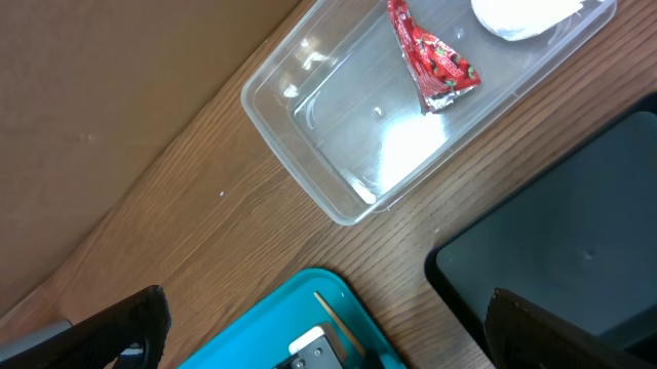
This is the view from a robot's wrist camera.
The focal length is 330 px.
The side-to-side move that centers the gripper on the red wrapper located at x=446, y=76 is 12.8cm right.
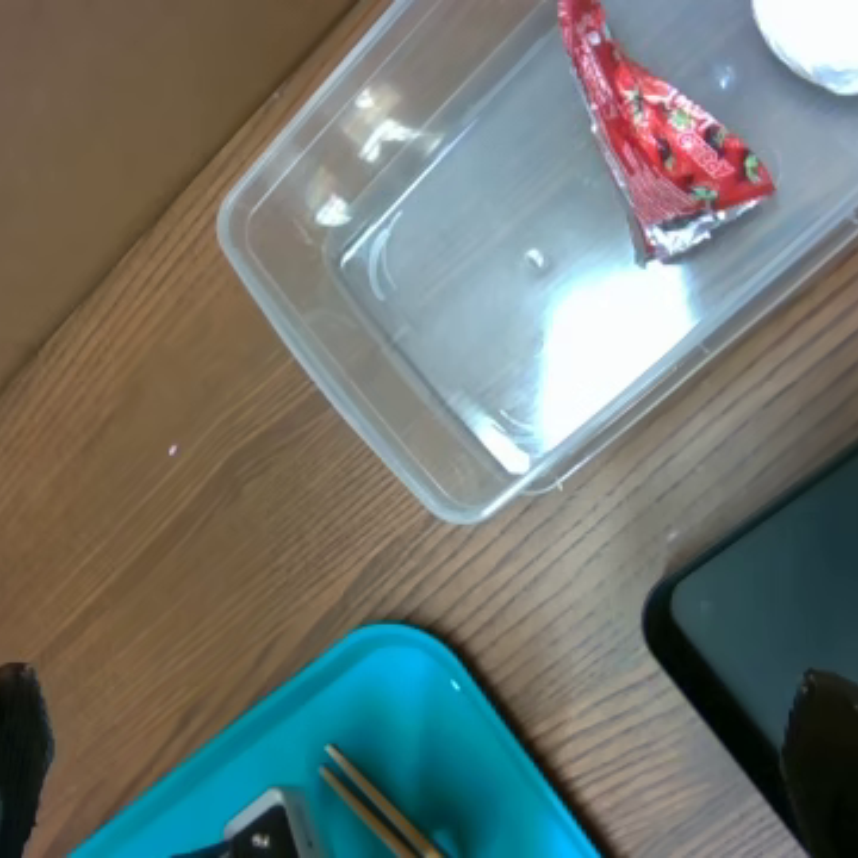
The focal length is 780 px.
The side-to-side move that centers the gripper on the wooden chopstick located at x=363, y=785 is 2.9cm left.
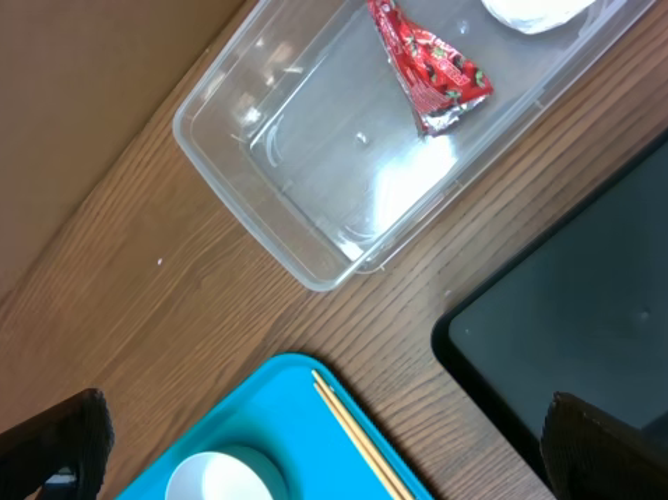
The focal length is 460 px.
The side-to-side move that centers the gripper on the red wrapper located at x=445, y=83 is 9.4cm right.
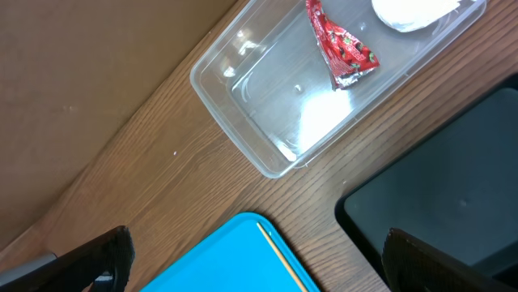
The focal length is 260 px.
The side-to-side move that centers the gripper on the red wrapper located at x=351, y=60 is 12.8cm right.
